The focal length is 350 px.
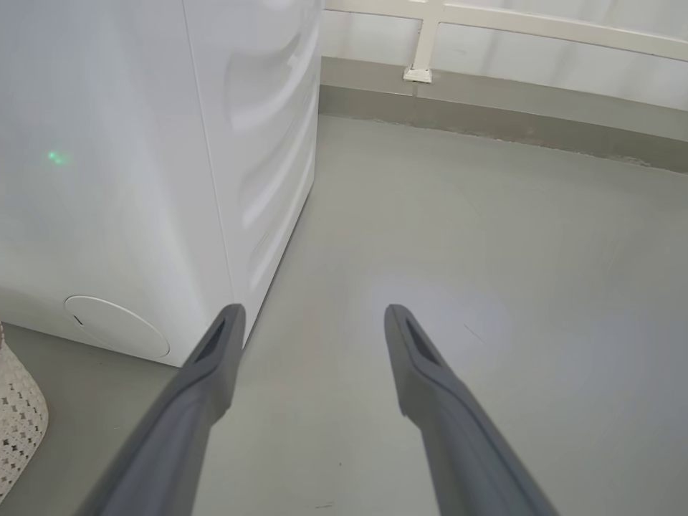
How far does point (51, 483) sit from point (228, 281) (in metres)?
0.254

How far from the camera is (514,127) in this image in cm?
88.1

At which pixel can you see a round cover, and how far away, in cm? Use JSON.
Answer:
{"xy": [116, 327], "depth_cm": 31.8}

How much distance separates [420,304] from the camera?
497mm

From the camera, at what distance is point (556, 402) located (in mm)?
420

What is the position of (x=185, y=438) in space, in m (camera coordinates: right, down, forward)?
(-0.029, 0.033, 0.061)

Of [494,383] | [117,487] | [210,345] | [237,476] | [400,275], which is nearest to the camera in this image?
[117,487]

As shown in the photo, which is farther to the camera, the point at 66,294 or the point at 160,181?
the point at 66,294

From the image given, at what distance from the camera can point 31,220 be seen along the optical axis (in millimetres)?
222

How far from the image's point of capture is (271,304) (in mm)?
460

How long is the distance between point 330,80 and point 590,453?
849mm

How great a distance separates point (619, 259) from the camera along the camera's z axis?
0.618 metres

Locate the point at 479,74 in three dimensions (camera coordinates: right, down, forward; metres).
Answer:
(0.370, -0.510, 1.018)

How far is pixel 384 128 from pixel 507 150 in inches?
11.28

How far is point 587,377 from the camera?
44.8 cm

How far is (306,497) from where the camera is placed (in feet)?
1.039

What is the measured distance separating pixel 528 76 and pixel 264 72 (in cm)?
97.5
